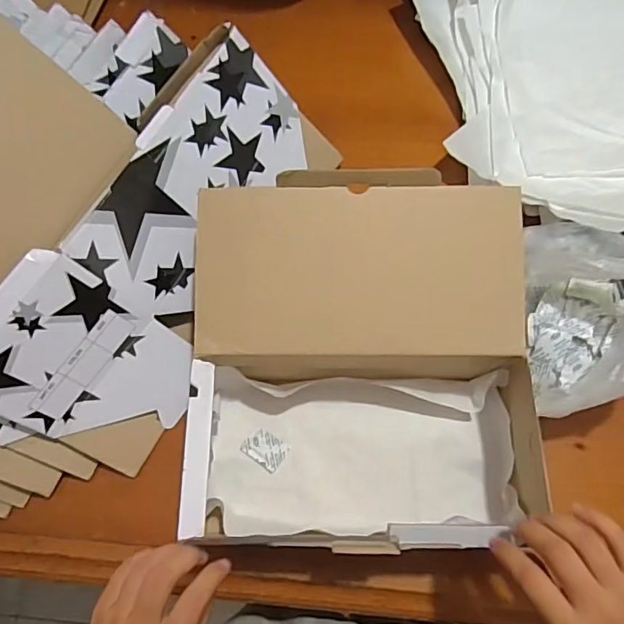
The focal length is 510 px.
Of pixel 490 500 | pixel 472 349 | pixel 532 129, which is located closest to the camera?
pixel 472 349

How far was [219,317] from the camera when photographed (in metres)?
0.43

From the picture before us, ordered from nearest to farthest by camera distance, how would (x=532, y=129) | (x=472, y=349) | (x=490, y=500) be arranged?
(x=472, y=349)
(x=490, y=500)
(x=532, y=129)

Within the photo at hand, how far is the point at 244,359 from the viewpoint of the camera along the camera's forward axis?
45.7 centimetres

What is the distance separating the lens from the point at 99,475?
48.8cm

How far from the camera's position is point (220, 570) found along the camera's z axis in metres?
0.34

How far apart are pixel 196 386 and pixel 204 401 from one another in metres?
0.01

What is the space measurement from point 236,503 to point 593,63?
2.092ft

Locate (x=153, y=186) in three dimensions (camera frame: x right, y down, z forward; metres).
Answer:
(-0.145, -0.115, 0.463)

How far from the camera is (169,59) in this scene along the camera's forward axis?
0.50 m

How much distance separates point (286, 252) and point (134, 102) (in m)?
0.21

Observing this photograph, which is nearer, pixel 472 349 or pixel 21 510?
pixel 472 349

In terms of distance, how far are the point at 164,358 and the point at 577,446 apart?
1.357 ft

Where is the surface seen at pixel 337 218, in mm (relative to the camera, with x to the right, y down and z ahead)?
(22, -81, 442)

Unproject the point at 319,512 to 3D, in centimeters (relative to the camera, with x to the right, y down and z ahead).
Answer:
(0.7, 18.8, 47.6)

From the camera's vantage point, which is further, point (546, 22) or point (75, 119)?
point (546, 22)

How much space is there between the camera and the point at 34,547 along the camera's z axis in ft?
1.51

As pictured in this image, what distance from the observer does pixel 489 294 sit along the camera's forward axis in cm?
42.5

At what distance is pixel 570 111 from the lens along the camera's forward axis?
1.922 ft

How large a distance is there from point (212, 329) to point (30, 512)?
10.02 inches

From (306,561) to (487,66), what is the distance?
0.59 m

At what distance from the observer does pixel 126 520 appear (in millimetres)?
478

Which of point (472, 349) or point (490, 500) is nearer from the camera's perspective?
point (472, 349)
